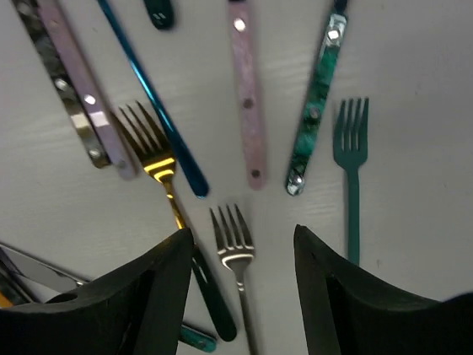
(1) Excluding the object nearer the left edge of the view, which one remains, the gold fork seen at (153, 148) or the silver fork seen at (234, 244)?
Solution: the silver fork
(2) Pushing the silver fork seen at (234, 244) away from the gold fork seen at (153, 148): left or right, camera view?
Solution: right
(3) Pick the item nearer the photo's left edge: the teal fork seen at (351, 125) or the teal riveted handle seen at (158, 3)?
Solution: the teal riveted handle
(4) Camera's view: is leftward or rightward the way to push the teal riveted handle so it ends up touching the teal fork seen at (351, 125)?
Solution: rightward
